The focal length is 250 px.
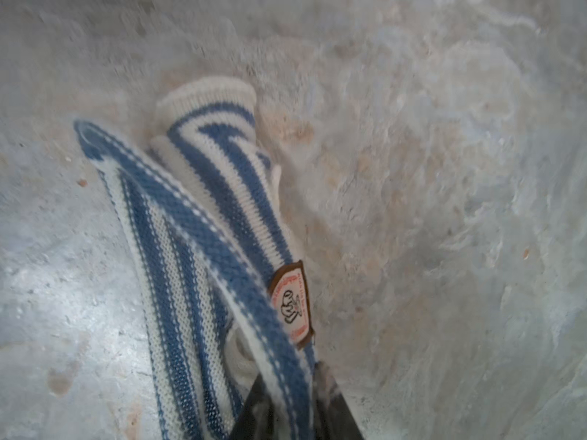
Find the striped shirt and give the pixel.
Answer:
(194,213)

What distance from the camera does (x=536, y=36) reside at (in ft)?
0.754

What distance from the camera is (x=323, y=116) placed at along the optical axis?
0.167 meters

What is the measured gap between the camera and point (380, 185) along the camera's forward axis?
0.586 ft

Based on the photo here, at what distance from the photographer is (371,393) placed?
0.560 feet

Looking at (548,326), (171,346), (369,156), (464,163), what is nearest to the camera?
(171,346)

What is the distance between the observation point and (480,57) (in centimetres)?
21.0

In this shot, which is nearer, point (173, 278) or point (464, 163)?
point (173, 278)

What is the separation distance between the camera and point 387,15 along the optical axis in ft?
0.607

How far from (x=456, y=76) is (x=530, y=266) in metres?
0.166

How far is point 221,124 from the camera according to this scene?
120 millimetres

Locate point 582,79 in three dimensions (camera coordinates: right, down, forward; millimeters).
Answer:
(269, -122, 247)

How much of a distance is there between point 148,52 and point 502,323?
1.034ft

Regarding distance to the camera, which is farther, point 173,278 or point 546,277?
point 546,277

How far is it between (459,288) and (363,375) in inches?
3.99

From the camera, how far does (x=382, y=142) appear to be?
0.591 feet

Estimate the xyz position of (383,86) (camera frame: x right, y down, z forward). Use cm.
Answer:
(6.3, -8.7, 18.2)

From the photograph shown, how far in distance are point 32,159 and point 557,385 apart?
42.8 centimetres
